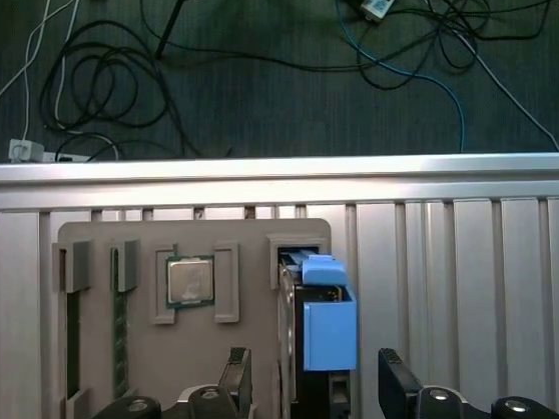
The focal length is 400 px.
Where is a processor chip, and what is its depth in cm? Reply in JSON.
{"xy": [189, 274], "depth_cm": 29.3}
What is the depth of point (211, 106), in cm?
115.9
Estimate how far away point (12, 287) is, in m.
0.303
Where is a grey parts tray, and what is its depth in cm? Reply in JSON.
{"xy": [127, 341], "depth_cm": 29.8}
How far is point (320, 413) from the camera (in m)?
0.155
